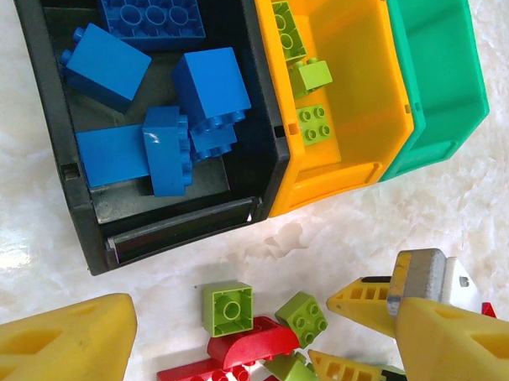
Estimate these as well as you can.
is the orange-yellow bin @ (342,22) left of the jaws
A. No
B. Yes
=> A
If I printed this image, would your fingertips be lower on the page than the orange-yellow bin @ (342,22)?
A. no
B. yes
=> B
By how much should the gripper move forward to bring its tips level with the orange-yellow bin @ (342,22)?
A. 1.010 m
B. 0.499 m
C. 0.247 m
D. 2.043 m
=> C
